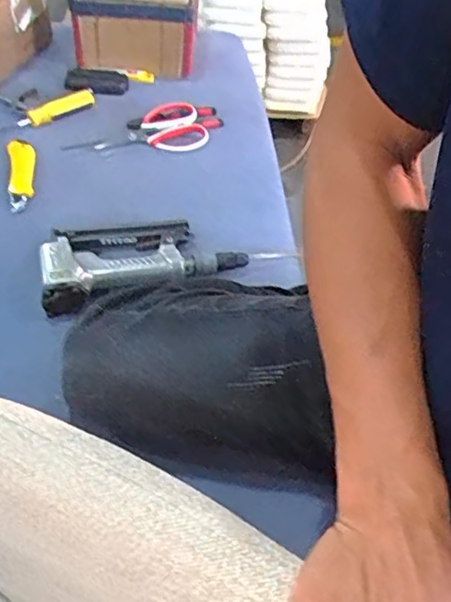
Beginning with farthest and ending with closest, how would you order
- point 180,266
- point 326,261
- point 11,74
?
point 11,74 → point 180,266 → point 326,261

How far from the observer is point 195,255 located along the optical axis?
0.745 m

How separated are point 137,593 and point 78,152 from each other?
722 millimetres

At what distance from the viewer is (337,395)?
0.344 m

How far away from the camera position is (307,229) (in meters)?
0.380

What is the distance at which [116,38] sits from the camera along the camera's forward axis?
40.35 inches

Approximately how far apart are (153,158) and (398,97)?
2.085 ft

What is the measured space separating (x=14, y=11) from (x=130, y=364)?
0.720 m

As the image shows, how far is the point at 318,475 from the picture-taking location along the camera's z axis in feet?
1.807

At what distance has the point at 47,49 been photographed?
1.109 meters

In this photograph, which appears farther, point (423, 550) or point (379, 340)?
point (379, 340)

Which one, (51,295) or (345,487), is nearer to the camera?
(345,487)

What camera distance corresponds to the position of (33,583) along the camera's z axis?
39.3cm

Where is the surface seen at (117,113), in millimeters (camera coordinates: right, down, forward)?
(-177, -306, 981)

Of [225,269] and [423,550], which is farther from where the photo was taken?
[225,269]

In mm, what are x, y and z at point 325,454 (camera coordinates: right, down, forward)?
(93, 142, 550)

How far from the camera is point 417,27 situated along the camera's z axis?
327 mm

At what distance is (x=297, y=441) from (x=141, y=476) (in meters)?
0.242

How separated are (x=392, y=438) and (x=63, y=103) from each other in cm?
82.9

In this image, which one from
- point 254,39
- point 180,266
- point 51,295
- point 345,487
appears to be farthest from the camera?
point 254,39

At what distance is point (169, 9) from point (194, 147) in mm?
272

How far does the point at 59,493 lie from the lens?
329mm

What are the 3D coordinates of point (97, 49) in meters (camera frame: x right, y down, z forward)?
(-0.220, -0.430, 1.032)
